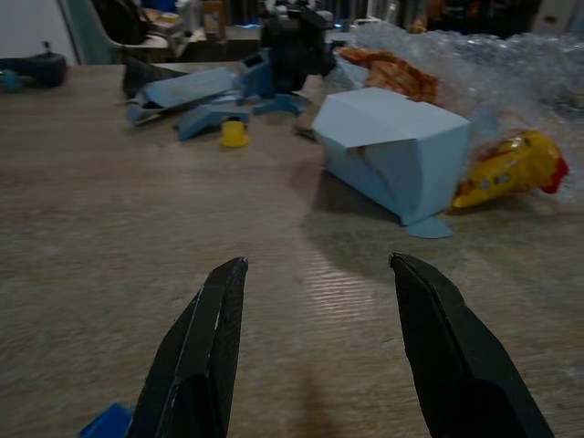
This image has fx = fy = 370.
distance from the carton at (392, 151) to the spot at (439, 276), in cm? 14.1 cm
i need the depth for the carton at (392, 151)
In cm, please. 21.9 cm
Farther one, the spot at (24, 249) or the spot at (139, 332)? The spot at (24, 249)
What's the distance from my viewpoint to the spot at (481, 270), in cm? 20.5 cm
